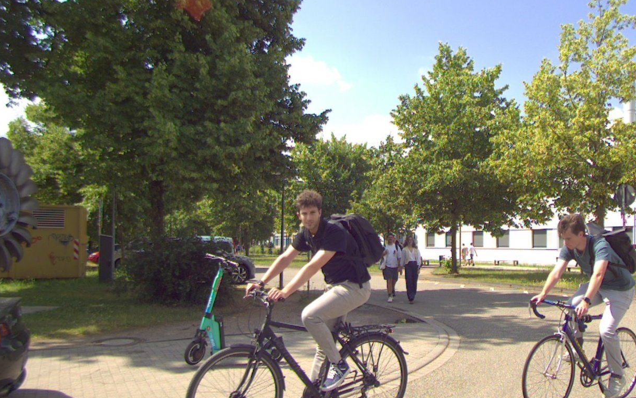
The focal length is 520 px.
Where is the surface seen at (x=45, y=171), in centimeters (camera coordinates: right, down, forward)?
(-1464, -136, 2894)

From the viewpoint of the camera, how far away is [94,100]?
11351 millimetres

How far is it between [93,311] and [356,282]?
7.19 m

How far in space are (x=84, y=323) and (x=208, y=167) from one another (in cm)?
367

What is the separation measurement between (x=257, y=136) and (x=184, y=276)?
10.5 feet

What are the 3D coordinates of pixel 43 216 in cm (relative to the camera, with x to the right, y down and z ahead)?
(-956, 63, 1867)

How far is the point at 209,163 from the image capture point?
11.2 metres

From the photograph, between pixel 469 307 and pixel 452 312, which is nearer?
pixel 452 312

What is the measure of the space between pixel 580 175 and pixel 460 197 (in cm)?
825

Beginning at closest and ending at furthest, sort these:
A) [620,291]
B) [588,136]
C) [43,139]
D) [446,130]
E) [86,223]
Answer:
[620,291]
[588,136]
[446,130]
[86,223]
[43,139]

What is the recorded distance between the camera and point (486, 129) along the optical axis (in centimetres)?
1826

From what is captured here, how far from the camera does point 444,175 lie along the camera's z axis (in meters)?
20.2

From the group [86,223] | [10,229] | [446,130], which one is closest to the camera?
[10,229]

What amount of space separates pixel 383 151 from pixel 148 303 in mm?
15050

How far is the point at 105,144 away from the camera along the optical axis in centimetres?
1091

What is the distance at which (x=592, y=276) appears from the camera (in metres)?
4.79

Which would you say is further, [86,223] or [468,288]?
[86,223]

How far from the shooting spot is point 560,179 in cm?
1777

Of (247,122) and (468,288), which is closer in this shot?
(247,122)

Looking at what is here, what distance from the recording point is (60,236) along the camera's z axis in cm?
1883

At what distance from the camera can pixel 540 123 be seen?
1353 centimetres

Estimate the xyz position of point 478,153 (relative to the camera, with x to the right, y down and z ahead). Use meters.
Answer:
(7.01, -1.89, 22.23)

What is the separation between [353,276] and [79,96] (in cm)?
926
